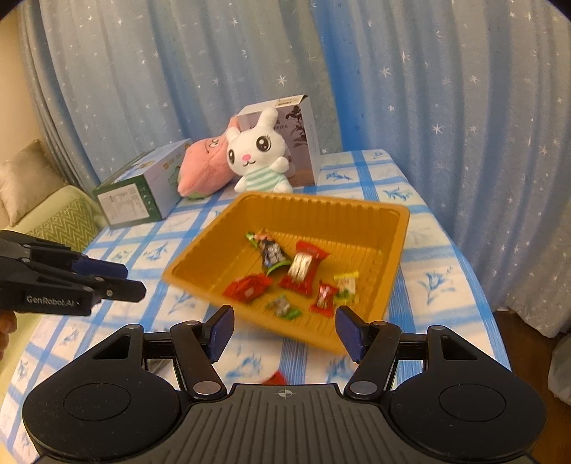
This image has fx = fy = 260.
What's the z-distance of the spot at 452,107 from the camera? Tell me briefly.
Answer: From where the picture was taken, the spot at 452,107 is about 49.9 cm away.
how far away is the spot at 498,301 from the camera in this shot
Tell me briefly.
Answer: The depth of the spot at 498,301 is 85.0 cm.
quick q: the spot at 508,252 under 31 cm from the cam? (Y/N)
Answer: N.
